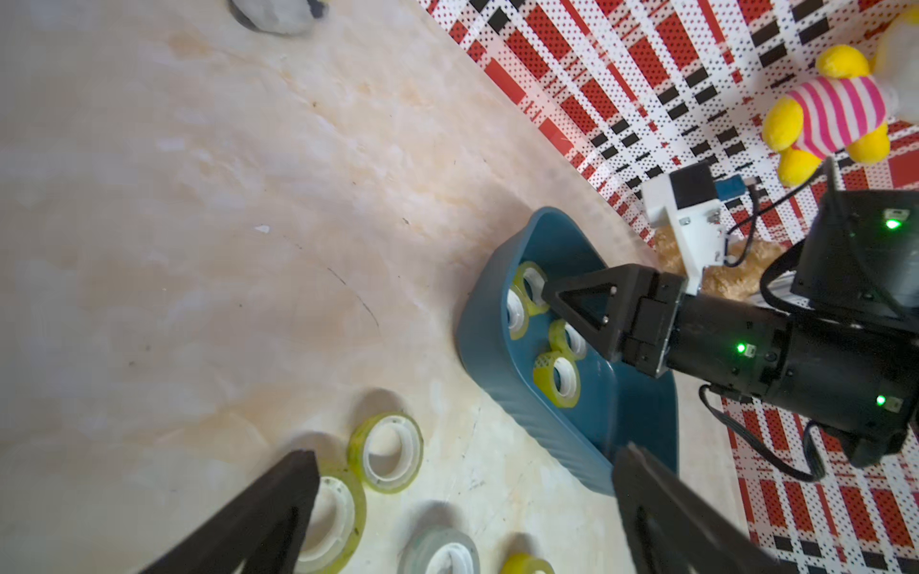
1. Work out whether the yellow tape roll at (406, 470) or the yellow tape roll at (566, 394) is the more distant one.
The yellow tape roll at (566, 394)
